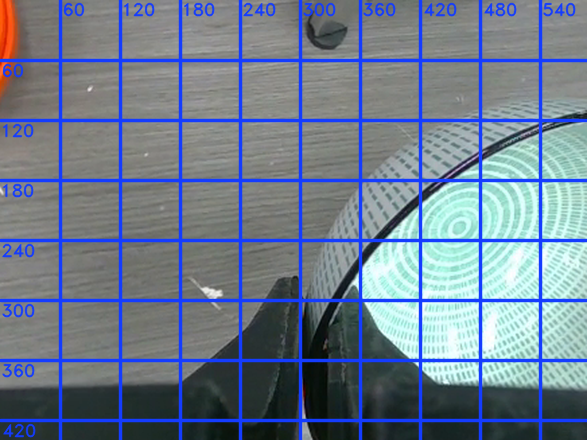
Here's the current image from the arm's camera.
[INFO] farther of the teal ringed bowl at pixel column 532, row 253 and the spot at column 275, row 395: the teal ringed bowl at pixel column 532, row 253
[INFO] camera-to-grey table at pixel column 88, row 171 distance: 0.312 m
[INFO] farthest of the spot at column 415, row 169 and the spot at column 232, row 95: the spot at column 232, row 95
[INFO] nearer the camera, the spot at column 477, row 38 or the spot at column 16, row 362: the spot at column 16, row 362
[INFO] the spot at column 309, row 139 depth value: 0.330 m
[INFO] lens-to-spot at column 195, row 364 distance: 0.313 m
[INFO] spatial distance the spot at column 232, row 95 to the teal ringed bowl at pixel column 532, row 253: 0.207 m
